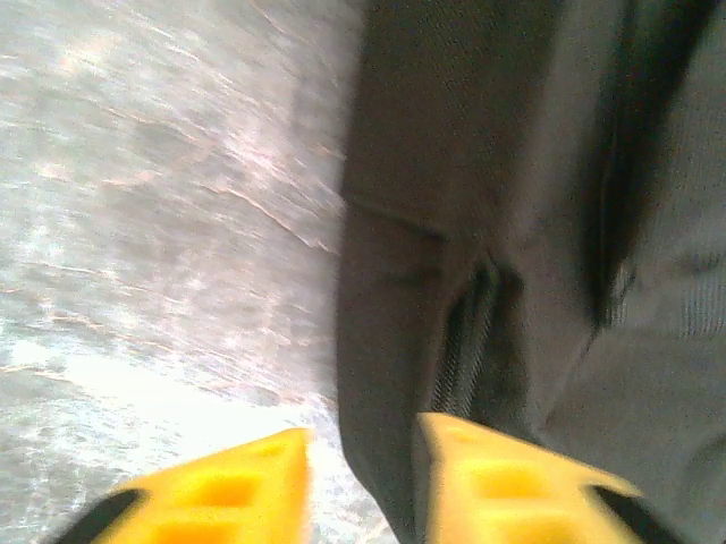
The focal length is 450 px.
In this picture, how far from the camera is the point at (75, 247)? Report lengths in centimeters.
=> 17.9 cm.
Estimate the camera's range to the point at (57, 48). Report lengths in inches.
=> Approximately 6.3 in.
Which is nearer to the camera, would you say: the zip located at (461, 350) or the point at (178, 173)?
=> It's the zip located at (461, 350).
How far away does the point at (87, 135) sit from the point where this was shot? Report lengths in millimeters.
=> 170 mm, roughly.
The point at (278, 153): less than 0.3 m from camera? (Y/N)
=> Y
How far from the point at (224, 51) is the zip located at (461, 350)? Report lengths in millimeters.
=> roughly 147 mm
